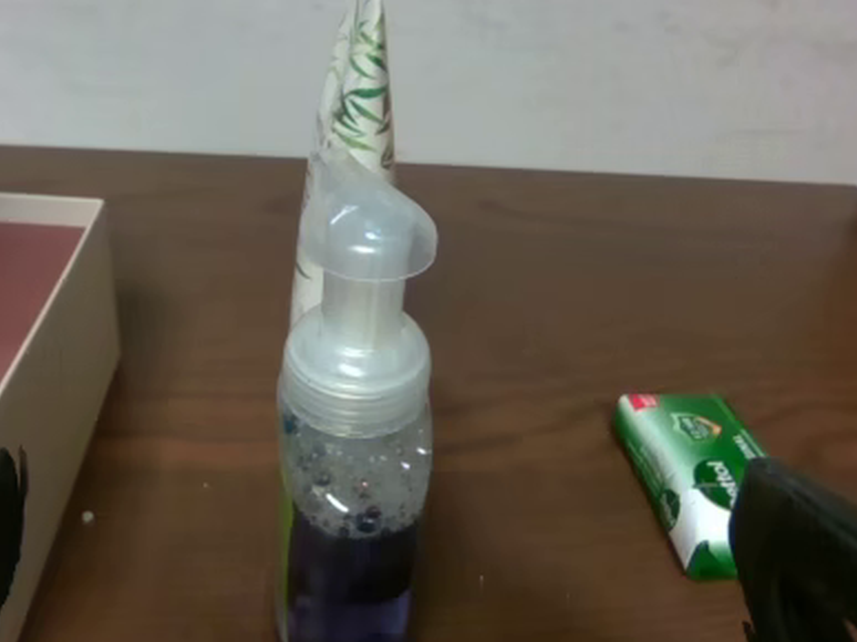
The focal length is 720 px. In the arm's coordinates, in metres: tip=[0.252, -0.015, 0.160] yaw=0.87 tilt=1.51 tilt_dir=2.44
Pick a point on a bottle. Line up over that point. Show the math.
Bottle: at (353, 384)
Going straight down, the gripper lands: below the image
Offset right in the image ≈ -0.004 m
Offset up in the image ≈ 0.078 m
Image right, in the arm's axes = (cos(yaw), sin(yaw)) = (cos(0.87), sin(0.87)) = (0.645, 0.764)
Image up, in the arm's axes = (-sin(yaw), cos(yaw)) = (-0.764, 0.645)
Move = offset right × image right + offset up × image up = -0.004 × (0.645, 0.764) + 0.078 × (-0.764, 0.645) = (-0.062, 0.047) m
Goal = tip + move = (0.252, -0.015) + (-0.062, 0.047) = (0.190, 0.032) m
Distance to move = √((-0.062)² + 0.047²) = 0.078 m
Lined up before moving (within 0.02 m)? 0.078 ≥ 0.02, so no
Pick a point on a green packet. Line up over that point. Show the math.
Green packet: at (687, 441)
Going straight down, the gripper lands: below the image
Offset right in the image ≈ 0.144 m
Offset up in the image ≈ 0.174 m
Image right, in the arm's axes = (cos(yaw), sin(yaw)) = (cos(0.87), sin(0.87)) = (0.645, 0.764)
Image up, in the arm's axes = (-sin(yaw), cos(yaw)) = (-0.764, 0.645)
Move = offset right × image right + offset up × image up = 0.144 × (0.645, 0.764) + 0.174 × (-0.764, 0.645) = (-0.040, 0.222) m
Goal = tip + move = (0.252, -0.015) + (-0.040, 0.222) = (0.212, 0.207) m
Distance to move = √((-0.040)² + 0.222²) = 0.226 m
Lined up before moving (within 0.02 m)? 0.226 ≥ 0.02, so no
